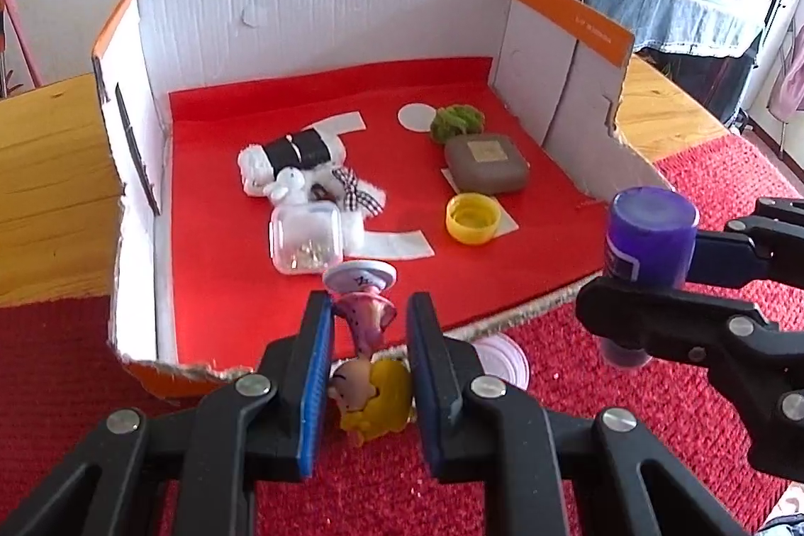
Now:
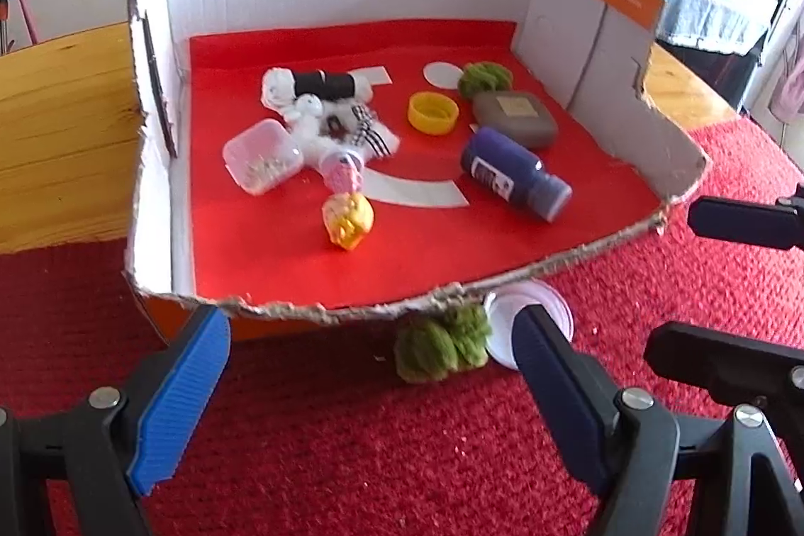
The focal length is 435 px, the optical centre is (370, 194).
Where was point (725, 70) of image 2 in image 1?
[721, 74]
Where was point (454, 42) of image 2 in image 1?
[429, 81]
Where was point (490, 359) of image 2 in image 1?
hidden
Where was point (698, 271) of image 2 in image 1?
hidden
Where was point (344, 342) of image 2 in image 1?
hidden
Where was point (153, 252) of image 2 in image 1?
[134, 320]
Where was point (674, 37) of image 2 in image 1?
[667, 45]
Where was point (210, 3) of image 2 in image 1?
[186, 58]
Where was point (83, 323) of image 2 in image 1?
[79, 374]
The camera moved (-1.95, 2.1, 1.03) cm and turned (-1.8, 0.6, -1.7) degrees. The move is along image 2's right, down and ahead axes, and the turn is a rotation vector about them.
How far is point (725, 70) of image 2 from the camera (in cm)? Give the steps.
Match in image 1: (721, 74)
Lens distortion: too large to triangulate
Depth by eye ≈ 122.5 cm
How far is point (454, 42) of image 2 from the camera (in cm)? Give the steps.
Match in image 1: (429, 81)
Lens distortion: too large to triangulate
Depth by eye ≈ 32.8 cm
